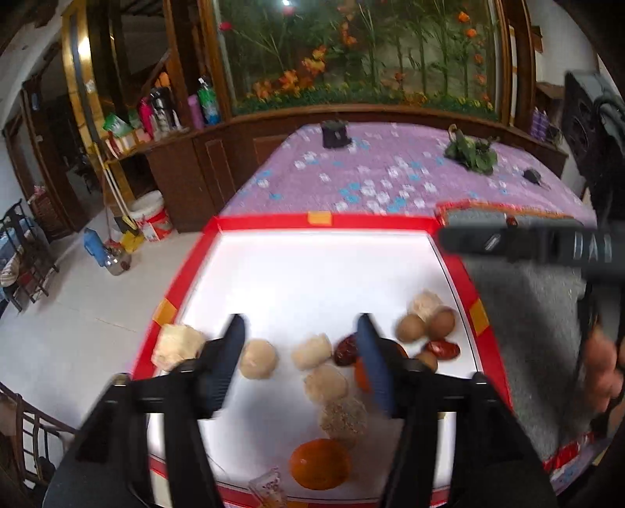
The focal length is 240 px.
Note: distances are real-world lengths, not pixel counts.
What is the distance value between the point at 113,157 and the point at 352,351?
2.062 meters

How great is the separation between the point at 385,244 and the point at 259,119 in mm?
1313

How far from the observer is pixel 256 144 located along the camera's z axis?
4.438 ft

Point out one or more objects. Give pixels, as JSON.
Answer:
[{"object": "small orange round fruit", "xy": [361, 375]}]

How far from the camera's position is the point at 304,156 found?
501 mm

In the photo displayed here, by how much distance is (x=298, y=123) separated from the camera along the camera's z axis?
1237mm

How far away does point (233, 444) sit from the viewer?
4.66 inches

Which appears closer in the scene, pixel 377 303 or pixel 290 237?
pixel 377 303

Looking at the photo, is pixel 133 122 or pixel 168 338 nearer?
pixel 168 338

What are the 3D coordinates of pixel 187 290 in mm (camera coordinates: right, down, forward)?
(-110, 34, 216)

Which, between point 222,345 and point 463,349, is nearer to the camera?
point 222,345

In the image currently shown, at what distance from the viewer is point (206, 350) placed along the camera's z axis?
8.6 centimetres

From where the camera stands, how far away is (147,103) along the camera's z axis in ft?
4.160

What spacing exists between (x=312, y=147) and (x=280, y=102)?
3.049 ft

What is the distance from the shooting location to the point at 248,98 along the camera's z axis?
1.226 metres

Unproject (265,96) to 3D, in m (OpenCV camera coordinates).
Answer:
(-0.209, -0.947, 1.196)

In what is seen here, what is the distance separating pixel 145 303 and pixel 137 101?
1.617 metres

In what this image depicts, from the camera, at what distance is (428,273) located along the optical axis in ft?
0.691
